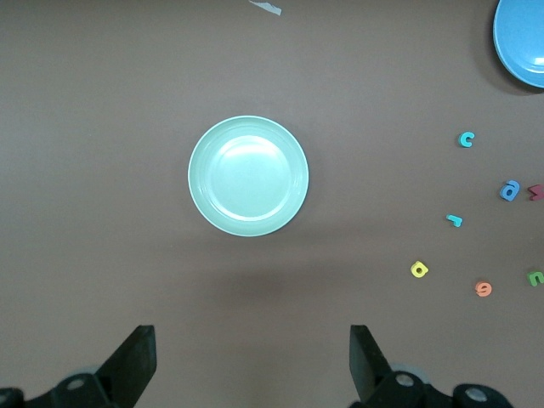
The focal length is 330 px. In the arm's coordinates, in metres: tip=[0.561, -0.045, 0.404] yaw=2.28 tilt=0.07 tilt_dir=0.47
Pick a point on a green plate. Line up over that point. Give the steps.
Green plate: at (248, 165)
Going straight down, the gripper lands at: (272, 206)
Offset right in the picture ≈ -0.039 m
Offset up in the picture ≈ 0.070 m
Picture right, in the arm's axes = (cos(yaw), sin(yaw)) = (cos(2.28), sin(2.28)) = (-0.651, 0.759)
Picture up, in the arm's axes = (-sin(yaw), cos(yaw)) = (-0.759, -0.651)
Move = offset right × picture right + offset up × picture up = -0.039 × (-0.651, 0.759) + 0.070 × (-0.759, -0.651) = (-0.028, -0.075) m
New position = tip + move = (0.561, -0.045) + (-0.028, -0.075) = (0.533, -0.120) m
Length of the move = √((-0.028)² + (-0.075)²) = 0.080 m
Lined up before moving (within 0.02 m)? 0.080 ≥ 0.02, so no
